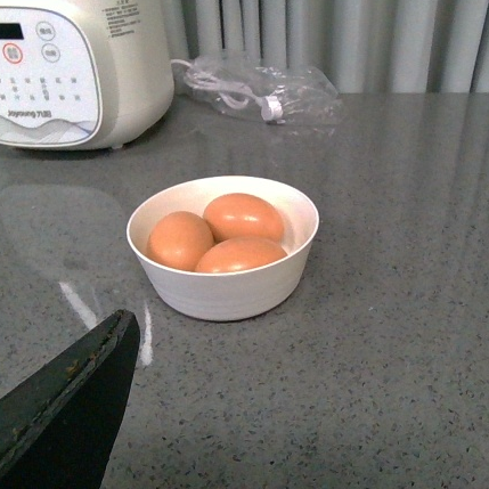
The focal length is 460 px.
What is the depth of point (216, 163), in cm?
48.2
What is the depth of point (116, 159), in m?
0.497
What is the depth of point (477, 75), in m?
0.731
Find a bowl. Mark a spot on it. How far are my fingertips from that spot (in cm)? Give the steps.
Where the fingertips would meet: pixel (313, 323), depth ≈ 10.0 cm
Bowl: pixel (229, 295), depth ≈ 25.2 cm
Ahead = object depth - fingertip depth = 25.2 - 10.0 = 15.2 cm
Right of the fingertips ≈ -3.5 cm
Down from the fingertips ≈ 1.9 cm
Distance = √(ahead² + right² + down²) = √(15.2² + (-3.5)² + 1.9²) = 15.7 cm
